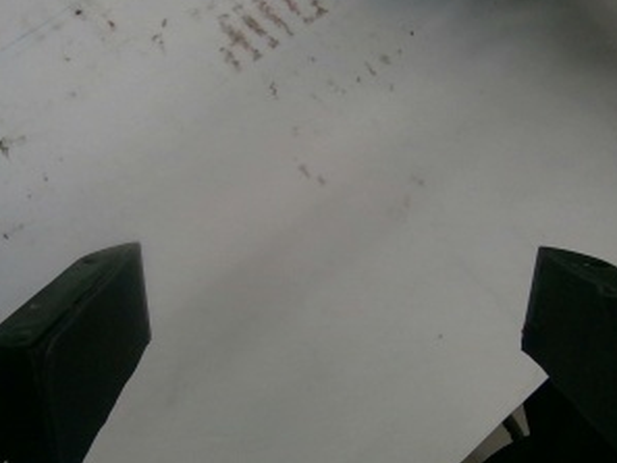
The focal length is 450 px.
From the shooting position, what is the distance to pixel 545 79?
0.854ft

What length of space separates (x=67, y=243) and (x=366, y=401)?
162 mm

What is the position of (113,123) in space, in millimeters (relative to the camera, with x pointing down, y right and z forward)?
(-53, -96, 217)

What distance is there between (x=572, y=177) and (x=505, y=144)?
4.3cm

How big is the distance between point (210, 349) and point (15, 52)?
0.566ft

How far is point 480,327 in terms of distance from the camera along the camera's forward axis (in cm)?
23.7

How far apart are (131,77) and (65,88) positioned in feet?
0.105

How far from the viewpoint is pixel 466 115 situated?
24.9 centimetres

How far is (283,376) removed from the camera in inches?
8.53

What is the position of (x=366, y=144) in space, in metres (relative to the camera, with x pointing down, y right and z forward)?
(-0.045, 0.030, 0.237)

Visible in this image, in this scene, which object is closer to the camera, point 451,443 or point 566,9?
point 451,443

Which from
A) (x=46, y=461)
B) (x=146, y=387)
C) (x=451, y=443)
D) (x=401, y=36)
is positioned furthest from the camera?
(x=401, y=36)

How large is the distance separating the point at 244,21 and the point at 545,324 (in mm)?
209

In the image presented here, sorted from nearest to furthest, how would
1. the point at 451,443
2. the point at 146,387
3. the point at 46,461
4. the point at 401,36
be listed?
the point at 46,461 → the point at 146,387 → the point at 451,443 → the point at 401,36

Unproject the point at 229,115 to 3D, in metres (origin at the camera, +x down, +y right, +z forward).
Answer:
(-0.059, -0.040, 0.227)

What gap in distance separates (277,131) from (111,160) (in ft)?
0.272

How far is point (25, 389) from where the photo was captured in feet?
0.196

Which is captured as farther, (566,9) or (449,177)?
(566,9)

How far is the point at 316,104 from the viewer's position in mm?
235

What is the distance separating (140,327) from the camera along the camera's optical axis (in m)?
0.095

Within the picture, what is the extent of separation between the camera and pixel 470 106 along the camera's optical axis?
0.820 ft

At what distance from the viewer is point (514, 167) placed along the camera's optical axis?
0.821ft

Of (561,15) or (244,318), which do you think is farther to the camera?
(561,15)
